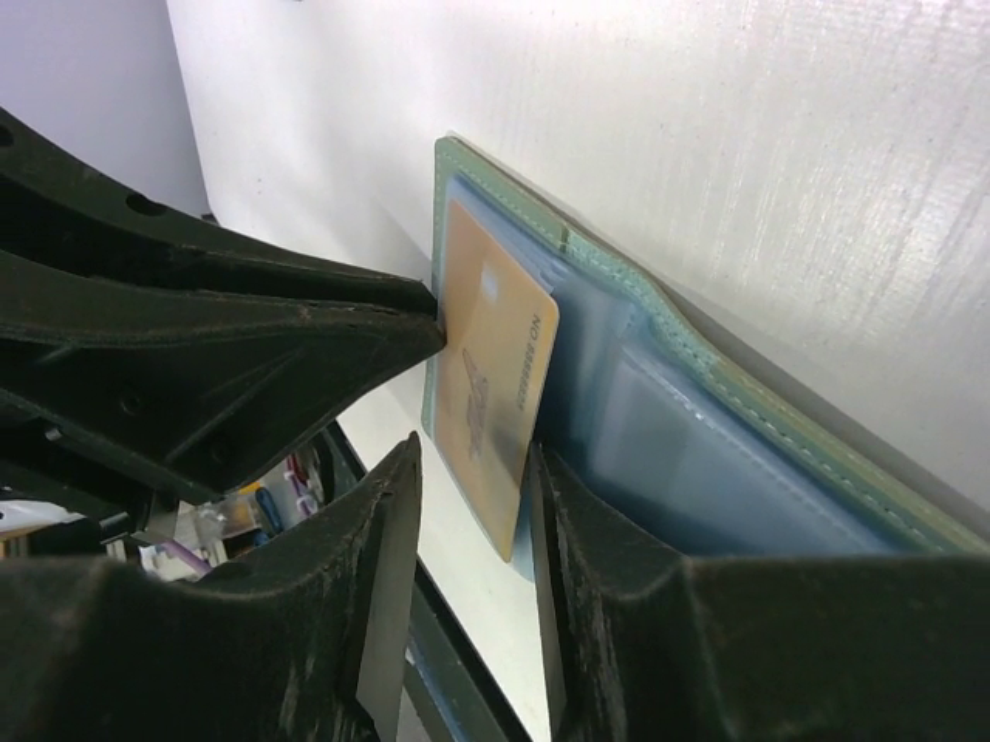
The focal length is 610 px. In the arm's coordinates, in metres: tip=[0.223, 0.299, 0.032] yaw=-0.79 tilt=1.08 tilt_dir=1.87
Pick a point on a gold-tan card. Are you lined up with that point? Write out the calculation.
Gold-tan card: at (500, 316)
Where the gripper would land if lowered vertically: (500, 445)
Offset right in the picture ≈ -0.001 m
Offset up in the picture ≈ 0.033 m
Picture right, in the arm's axes = (cos(yaw), sin(yaw)) = (cos(-0.79), sin(-0.79)) = (0.704, -0.710)
Picture up, in the arm's axes = (-sin(yaw), cos(yaw)) = (0.710, 0.704)
Move = offset right × picture right + offset up × picture up = -0.001 × (0.704, -0.710) + 0.033 × (0.710, 0.704) = (0.023, 0.024) m
Target = tip + move = (0.223, 0.299) + (0.023, 0.024) = (0.246, 0.323) m
Length of the move = √(0.023² + 0.024²) = 0.033 m
Lined up (within 0.02 m)? 0.033 ≥ 0.02, so no
